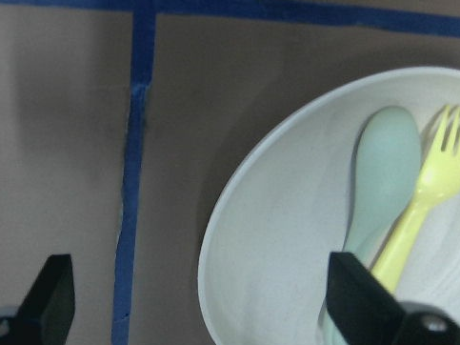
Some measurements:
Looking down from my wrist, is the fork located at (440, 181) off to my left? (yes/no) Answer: no
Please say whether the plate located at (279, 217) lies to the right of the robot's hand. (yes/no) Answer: yes
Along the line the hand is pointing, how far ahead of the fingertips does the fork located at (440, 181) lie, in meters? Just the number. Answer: 0.082
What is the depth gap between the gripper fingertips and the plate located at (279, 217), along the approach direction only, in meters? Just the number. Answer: 0.091
